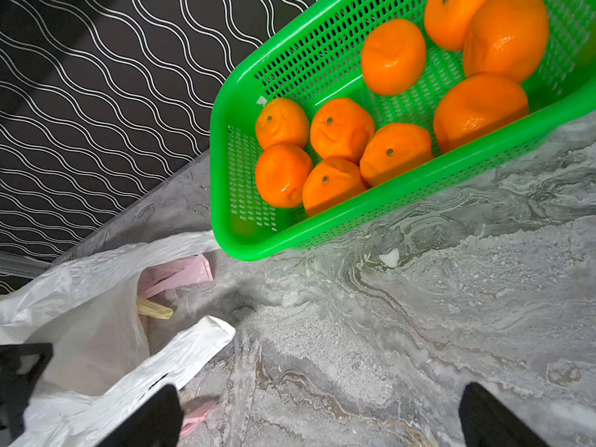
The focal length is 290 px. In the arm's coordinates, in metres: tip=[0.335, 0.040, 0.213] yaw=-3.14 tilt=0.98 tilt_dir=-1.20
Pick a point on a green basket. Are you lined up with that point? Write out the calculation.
Green basket: at (218, 170)
Where the gripper would land if lowered vertically: (432, 387)
Offset right in the image ~ -0.198 m
Offset up in the image ~ 0.214 m
Image right, in the arm's axes = (cos(yaw), sin(yaw)) = (cos(-3.14), sin(-3.14)) = (-1.000, -0.002)
Image up, in the arm's axes = (-sin(yaw), cos(yaw)) = (0.002, -1.000)
Move = offset right * image right + offset up * image up = -0.198 * (-1.000, -0.002) + 0.214 * (0.002, -1.000) = (0.198, -0.214) m
Goal = tip + move = (0.335, 0.040) + (0.198, -0.214) = (0.533, -0.174) m
Length of the move = sqrt(0.198**2 + (-0.214)**2) = 0.292 m
Lined up (within 0.02 m)? 0.292 >= 0.02, so no
